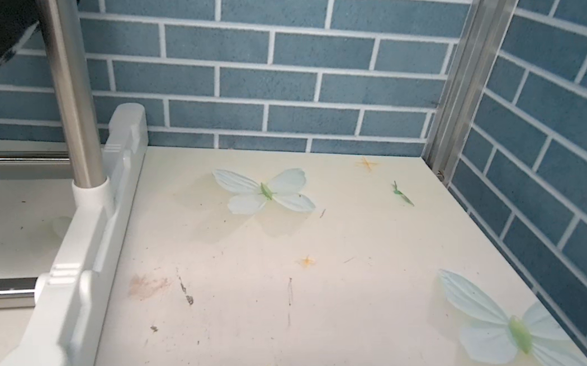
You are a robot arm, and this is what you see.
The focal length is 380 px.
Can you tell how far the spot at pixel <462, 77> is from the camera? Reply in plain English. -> Around 483 mm.
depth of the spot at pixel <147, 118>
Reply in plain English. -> About 455 mm from the camera.
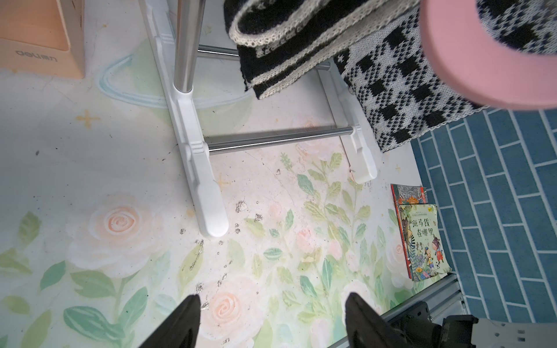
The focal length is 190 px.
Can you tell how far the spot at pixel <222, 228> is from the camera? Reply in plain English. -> Around 262 mm.
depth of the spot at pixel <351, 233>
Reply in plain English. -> About 433 mm from the camera.
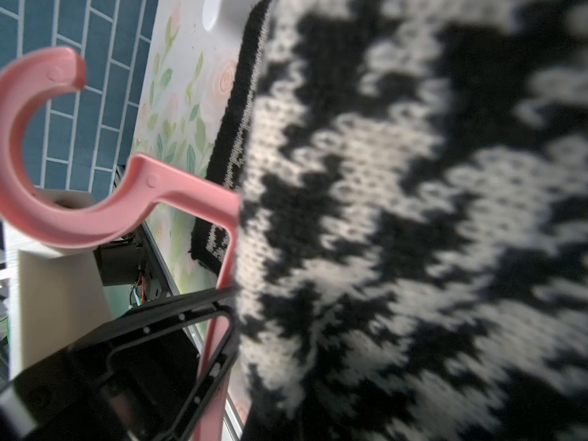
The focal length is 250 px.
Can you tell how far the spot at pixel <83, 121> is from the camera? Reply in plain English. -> Around 487 mm.
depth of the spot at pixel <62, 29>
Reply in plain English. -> About 413 mm from the camera.
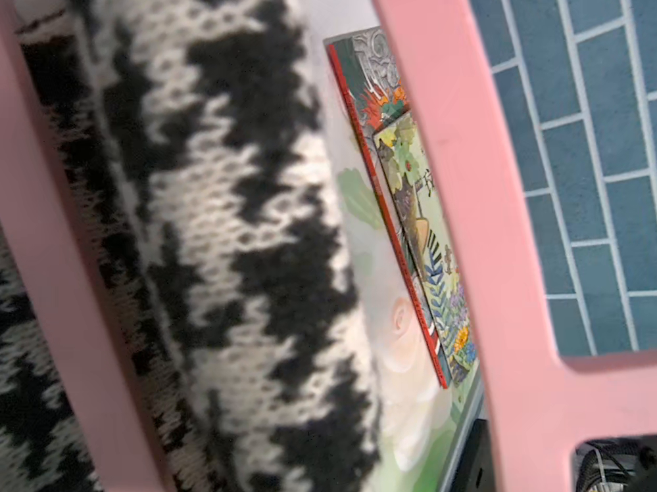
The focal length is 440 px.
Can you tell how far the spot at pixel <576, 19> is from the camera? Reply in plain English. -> Around 375 mm.
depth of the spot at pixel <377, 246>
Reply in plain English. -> About 268 mm from the camera.
